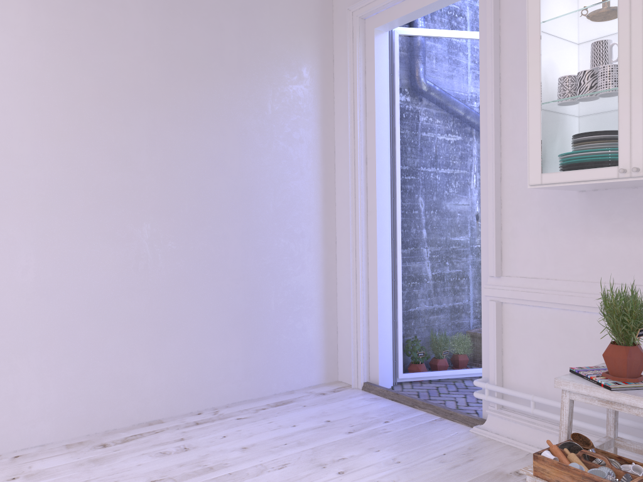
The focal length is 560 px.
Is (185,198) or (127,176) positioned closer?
(127,176)

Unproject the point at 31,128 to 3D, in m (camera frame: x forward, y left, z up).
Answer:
(2.79, 1.46, 0.56)

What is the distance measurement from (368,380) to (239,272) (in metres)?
1.15

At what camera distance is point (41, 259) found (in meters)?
2.82

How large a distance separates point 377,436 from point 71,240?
1.90m

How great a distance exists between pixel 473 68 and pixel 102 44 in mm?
2413

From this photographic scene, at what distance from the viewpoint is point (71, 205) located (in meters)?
2.91

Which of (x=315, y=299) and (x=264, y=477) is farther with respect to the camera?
(x=315, y=299)

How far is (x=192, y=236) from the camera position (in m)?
3.31

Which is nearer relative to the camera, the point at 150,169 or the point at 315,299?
the point at 150,169

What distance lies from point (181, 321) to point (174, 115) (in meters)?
1.21

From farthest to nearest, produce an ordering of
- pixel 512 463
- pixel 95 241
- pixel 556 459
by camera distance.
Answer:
pixel 95 241, pixel 512 463, pixel 556 459

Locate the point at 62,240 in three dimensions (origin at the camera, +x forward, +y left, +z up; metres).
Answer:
(2.88, 1.34, 0.00)

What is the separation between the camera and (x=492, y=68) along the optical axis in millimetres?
2830

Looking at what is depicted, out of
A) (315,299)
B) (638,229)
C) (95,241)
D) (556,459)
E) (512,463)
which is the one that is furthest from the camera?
(315,299)

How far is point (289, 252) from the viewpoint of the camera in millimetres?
3714

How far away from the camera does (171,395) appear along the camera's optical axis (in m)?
3.23

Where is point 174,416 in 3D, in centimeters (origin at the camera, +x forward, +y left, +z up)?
(325, 86, -102)

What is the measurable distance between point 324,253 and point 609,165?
2.17 meters

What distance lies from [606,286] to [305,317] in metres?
1.96

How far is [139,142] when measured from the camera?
311 cm

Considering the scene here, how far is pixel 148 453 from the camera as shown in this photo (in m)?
2.71

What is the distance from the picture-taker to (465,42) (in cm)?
388
